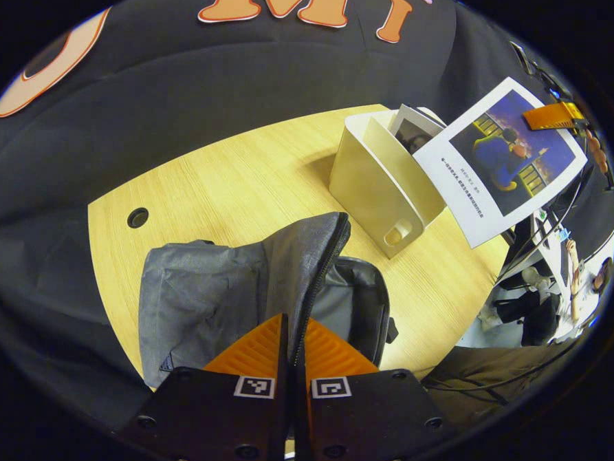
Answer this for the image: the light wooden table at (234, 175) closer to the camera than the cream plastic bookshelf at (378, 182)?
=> No
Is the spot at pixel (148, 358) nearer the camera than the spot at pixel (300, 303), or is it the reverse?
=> spot at pixel (300, 303)
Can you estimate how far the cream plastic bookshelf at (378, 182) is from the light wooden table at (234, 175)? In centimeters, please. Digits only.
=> 31.7
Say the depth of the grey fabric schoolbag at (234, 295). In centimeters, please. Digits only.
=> 30.6
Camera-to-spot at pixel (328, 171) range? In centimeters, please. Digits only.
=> 51.9
